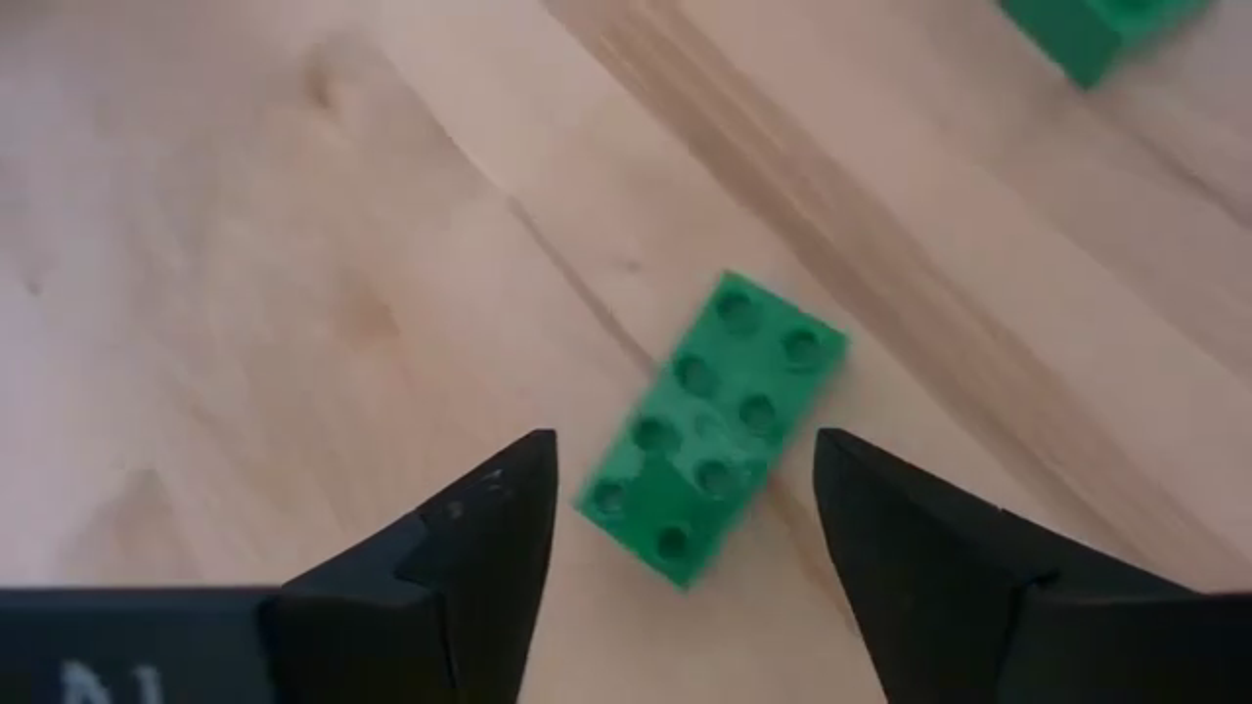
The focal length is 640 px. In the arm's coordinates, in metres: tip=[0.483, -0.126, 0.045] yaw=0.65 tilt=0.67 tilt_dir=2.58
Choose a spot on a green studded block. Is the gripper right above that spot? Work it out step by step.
Green studded block: pixel (718, 431)
Where the gripper would land: (711, 479)
Gap right in the picture ≈ 0.002 m
Gap up in the picture ≈ 0.010 m
Picture right, in the arm's axes = (cos(yaw), sin(yaw)) = (cos(0.65), sin(0.65)) = (0.796, 0.605)
Picture up, in the arm's axes = (-sin(yaw), cos(yaw)) = (-0.605, 0.796)
Move = gap right · picture right + gap up · picture up = 0.002 · (0.796, 0.605) + 0.010 · (-0.605, 0.796) = (-0.004, 0.009) m
Target = tip + move = (0.483, -0.126) + (-0.004, 0.009) = (0.479, -0.117) m
Distance to move = √((-0.004)² + 0.009²) = 0.010 m
Lined up (within 0.02 m)? 0.010 < 0.02, so yes
